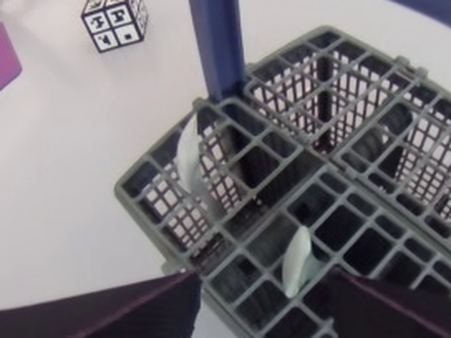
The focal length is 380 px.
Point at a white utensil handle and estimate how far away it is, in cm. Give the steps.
Pixel: (294, 254)
Opposite edges: (286, 293), (305, 226)
Apparent span = √((305 − 286)² + (293 − 226)²) = 70 px
Physical span ≈ 2.5 cm
Depth = focal length × physical span / apparent span = 380 × 2.5 / 70 = 13.6 cm
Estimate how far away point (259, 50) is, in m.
0.374
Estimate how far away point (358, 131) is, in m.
0.160
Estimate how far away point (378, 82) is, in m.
0.176
